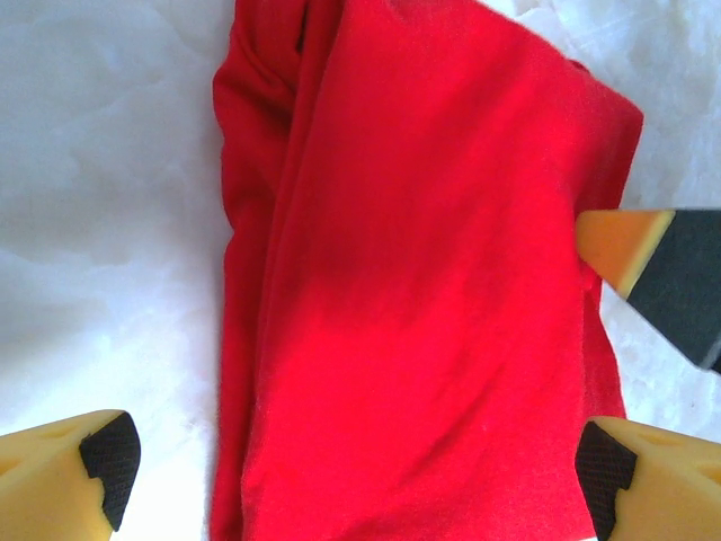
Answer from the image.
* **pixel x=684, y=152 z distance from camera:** 30.5 centimeters
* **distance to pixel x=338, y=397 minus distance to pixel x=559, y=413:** -3.3 centimeters
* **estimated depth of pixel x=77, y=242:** 11.7 centimeters
